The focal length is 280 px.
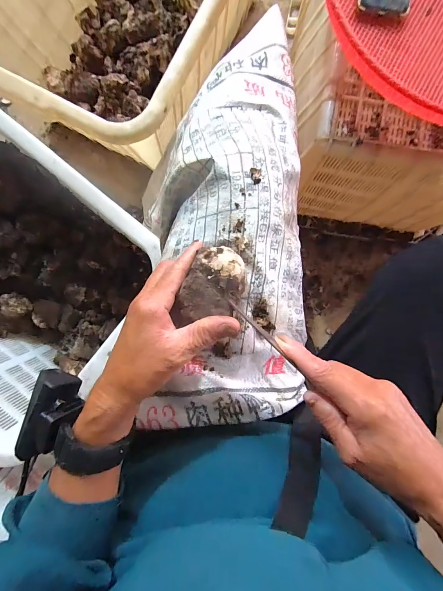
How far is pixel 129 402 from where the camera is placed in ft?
0.735

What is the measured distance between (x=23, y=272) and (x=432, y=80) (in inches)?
33.57

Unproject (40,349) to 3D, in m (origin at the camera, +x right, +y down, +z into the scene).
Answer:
(-0.442, 0.131, 0.686)

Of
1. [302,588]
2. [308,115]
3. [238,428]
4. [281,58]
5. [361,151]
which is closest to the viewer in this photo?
[302,588]

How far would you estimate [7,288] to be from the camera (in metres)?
0.635

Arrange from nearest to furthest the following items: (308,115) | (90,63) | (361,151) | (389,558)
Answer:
1. (389,558)
2. (361,151)
3. (308,115)
4. (90,63)

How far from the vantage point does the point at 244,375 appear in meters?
0.322

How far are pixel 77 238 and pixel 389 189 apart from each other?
2.264 feet

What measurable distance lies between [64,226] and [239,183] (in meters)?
0.557

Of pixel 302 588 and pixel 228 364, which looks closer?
pixel 302 588

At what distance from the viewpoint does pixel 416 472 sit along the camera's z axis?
0.201 metres

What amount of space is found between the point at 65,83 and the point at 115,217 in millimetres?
486

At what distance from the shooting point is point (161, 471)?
301mm

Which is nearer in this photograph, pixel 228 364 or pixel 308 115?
pixel 228 364

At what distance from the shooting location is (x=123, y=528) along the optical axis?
277 mm

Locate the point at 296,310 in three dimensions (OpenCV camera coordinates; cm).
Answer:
(8.9, 1.7, 33.9)

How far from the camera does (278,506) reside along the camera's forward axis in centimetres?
24.4

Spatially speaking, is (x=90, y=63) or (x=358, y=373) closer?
(x=358, y=373)

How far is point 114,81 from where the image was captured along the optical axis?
2.023 ft

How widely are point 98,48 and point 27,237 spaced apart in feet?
1.592

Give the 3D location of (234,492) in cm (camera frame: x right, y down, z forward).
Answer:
(1.2, 18.1, 26.8)

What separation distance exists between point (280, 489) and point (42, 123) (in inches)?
36.78

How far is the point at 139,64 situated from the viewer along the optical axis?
63.6cm
